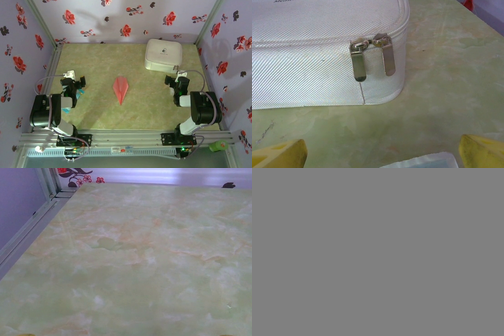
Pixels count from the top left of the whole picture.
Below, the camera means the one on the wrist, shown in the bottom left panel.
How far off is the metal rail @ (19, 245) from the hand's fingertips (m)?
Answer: 0.271
